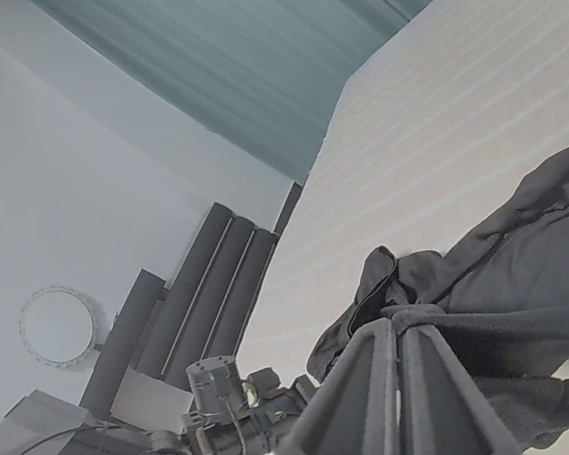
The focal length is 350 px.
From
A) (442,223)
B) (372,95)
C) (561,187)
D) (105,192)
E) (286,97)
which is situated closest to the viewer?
(561,187)

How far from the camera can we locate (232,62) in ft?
6.672

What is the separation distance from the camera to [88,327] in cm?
232.7

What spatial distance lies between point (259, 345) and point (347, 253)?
0.351 metres

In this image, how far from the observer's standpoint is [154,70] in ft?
7.669

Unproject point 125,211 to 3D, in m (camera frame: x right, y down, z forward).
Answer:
(-1.147, -0.080, 2.579)

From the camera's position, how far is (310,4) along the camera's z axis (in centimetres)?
152.6

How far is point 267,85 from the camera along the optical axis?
2.088 metres

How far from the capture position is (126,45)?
7.308 feet

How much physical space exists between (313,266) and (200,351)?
5.587ft

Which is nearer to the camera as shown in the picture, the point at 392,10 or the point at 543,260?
the point at 543,260

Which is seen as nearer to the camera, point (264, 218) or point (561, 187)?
point (561, 187)

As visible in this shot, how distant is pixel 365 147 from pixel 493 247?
22.90 inches

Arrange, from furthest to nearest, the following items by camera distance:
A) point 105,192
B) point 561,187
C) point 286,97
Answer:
point 105,192 → point 286,97 → point 561,187

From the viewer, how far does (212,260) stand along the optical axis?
8.234 ft

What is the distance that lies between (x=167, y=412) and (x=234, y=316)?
31.56 inches

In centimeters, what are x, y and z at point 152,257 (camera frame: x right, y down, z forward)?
(-93.6, 22.7, 259.4)

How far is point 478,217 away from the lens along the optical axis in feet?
1.363

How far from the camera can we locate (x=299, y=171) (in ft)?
8.948

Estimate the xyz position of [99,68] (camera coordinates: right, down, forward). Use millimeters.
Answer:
(-1405, -1056, 2385)

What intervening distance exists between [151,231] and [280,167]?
41.86 inches

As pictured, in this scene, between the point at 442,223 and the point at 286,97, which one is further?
the point at 286,97

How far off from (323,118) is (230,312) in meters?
1.394
